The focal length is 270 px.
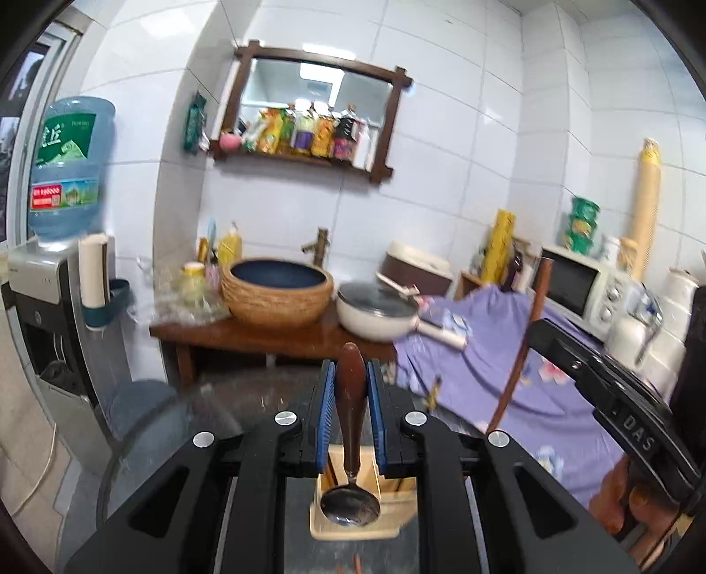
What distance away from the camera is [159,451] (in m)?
0.320

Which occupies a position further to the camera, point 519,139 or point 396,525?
point 519,139

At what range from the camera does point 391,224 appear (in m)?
1.175

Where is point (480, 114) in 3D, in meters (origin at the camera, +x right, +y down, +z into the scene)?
(0.651, -0.931, 1.035)

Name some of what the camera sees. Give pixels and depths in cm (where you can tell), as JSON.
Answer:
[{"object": "white pan", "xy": [380, 311], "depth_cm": 81.5}, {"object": "round glass desk", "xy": [177, 424]}, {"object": "cream utensil holder", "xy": [354, 533]}, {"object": "woven basin", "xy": [277, 289]}]

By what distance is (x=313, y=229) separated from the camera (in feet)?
3.662

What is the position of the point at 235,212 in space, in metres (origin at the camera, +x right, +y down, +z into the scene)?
(-0.489, -0.353, 1.017)

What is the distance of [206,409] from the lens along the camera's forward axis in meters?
0.454

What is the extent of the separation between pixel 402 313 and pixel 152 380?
3.006 ft

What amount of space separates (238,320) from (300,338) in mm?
217

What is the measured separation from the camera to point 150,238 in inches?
24.38

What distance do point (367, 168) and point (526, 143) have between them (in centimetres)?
92.1

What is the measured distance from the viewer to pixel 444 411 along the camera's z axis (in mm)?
602

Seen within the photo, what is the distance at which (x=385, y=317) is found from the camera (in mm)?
807

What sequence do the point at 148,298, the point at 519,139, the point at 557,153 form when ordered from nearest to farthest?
the point at 148,298 → the point at 557,153 → the point at 519,139

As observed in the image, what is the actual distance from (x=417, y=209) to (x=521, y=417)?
0.957 metres

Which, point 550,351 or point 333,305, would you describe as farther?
point 333,305

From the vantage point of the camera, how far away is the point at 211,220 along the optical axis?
993mm
